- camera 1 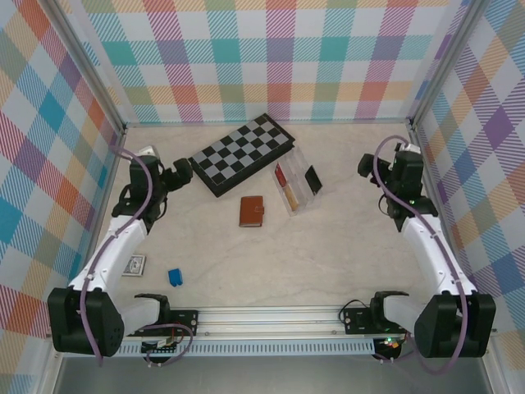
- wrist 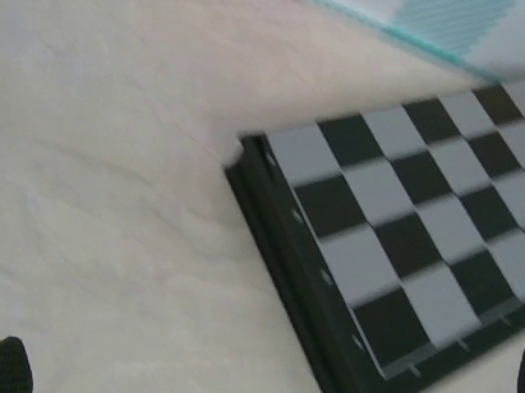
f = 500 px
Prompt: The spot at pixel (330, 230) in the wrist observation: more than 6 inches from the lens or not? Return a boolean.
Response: True

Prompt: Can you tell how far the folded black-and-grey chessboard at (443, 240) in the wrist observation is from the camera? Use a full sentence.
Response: The camera's distance to the folded black-and-grey chessboard at (443, 240) in the wrist observation comes out to 12.9 inches.

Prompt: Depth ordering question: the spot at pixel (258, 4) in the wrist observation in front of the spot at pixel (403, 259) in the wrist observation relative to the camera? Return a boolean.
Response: False

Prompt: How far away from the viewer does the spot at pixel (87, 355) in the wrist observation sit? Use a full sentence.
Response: The spot at pixel (87, 355) in the wrist observation appears at a camera distance of 10.6 inches.

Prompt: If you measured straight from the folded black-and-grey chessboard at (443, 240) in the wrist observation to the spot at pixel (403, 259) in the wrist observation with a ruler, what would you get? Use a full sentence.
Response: A straight line from the folded black-and-grey chessboard at (443, 240) in the wrist observation to the spot at pixel (403, 259) in the wrist observation would be 1.5 inches long.

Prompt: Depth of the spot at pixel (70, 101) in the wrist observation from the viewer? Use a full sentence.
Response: The camera depth at the spot at pixel (70, 101) in the wrist observation is 13.1 inches.

